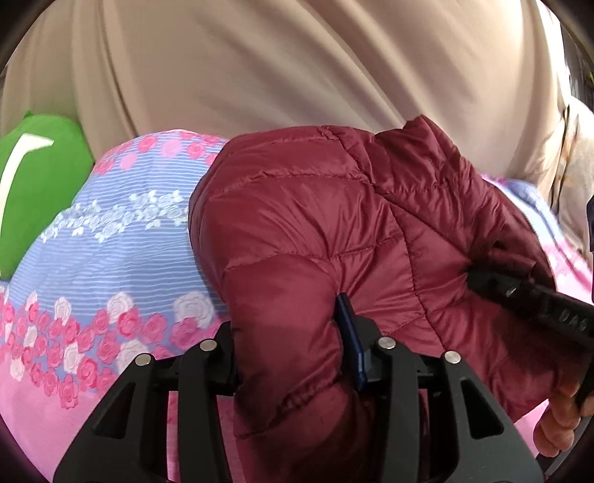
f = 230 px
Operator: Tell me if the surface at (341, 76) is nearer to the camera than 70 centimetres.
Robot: Yep
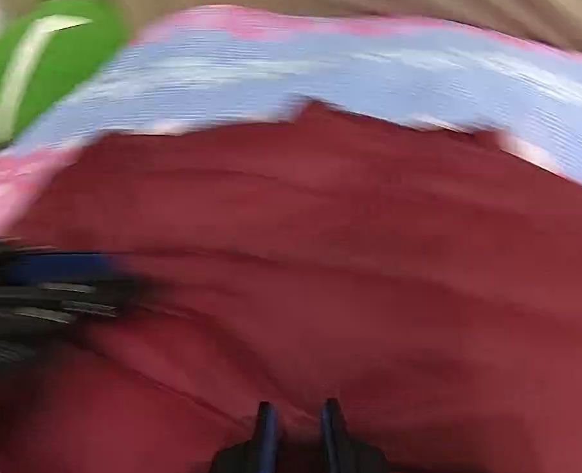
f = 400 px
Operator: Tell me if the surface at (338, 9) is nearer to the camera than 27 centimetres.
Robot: Nope
